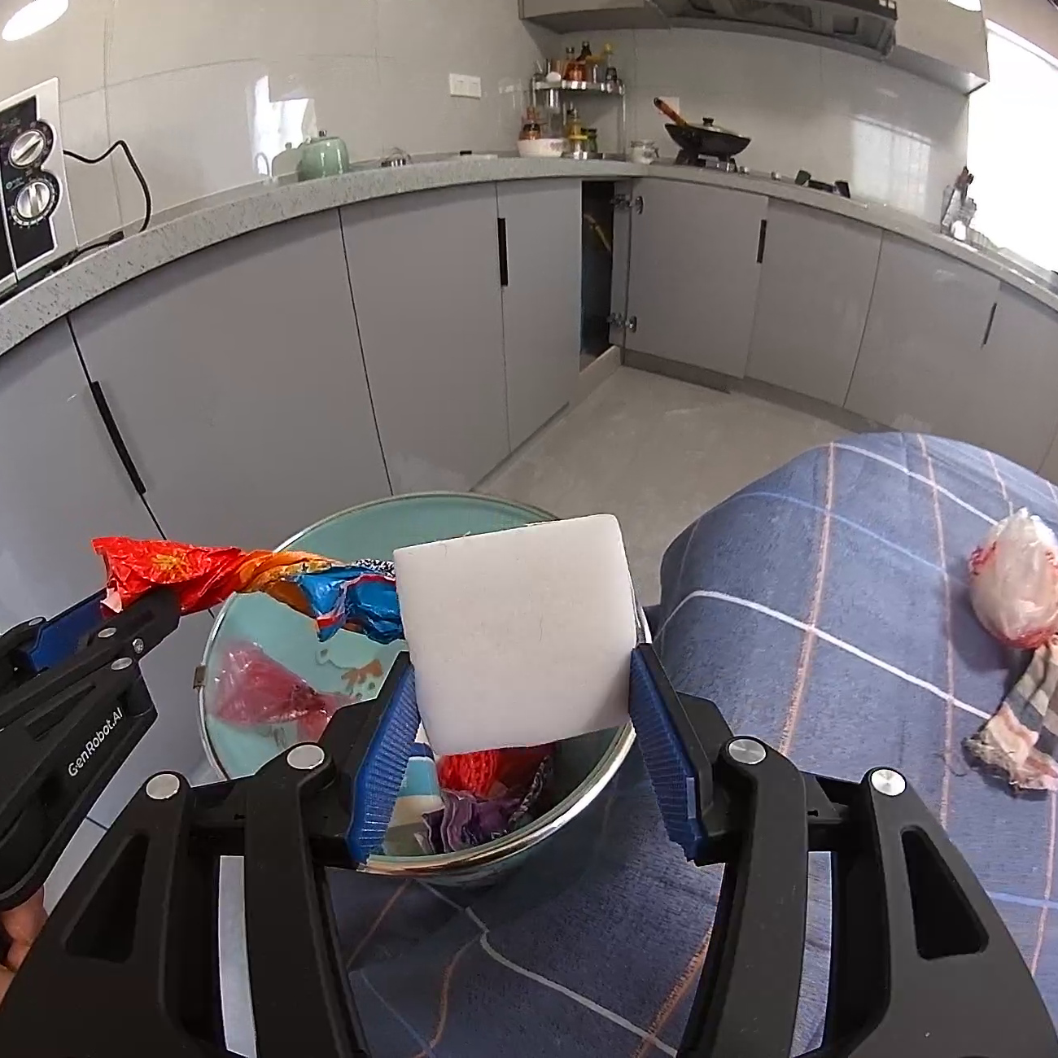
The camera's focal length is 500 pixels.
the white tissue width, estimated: 2.1 in
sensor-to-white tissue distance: 4.6 in
